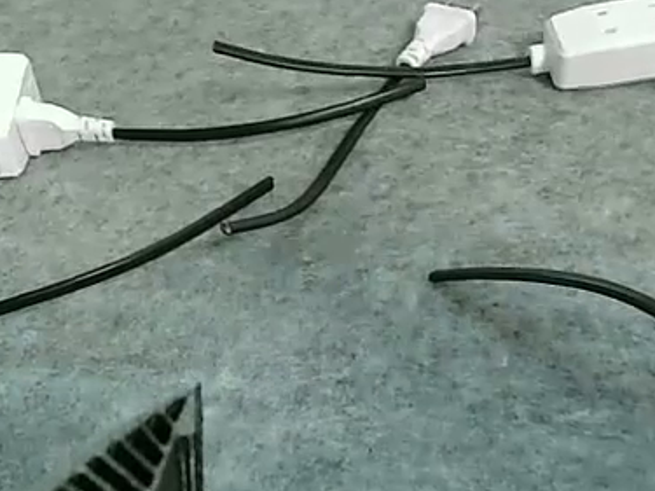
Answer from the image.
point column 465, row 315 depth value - 0.252m
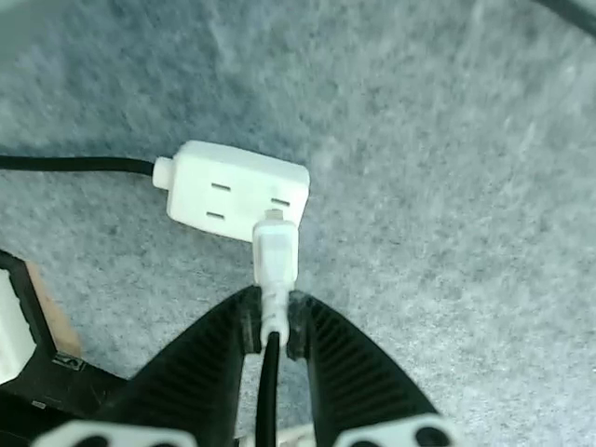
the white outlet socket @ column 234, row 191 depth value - 0.149m
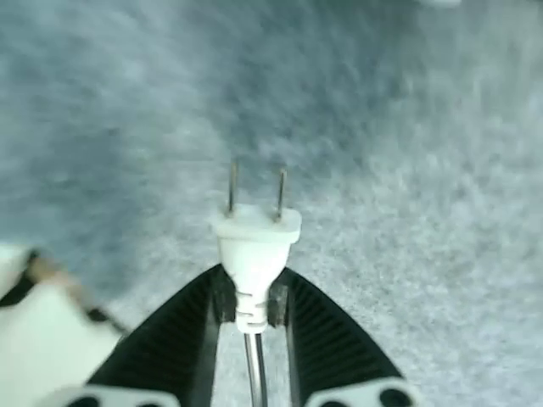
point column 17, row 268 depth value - 0.139m
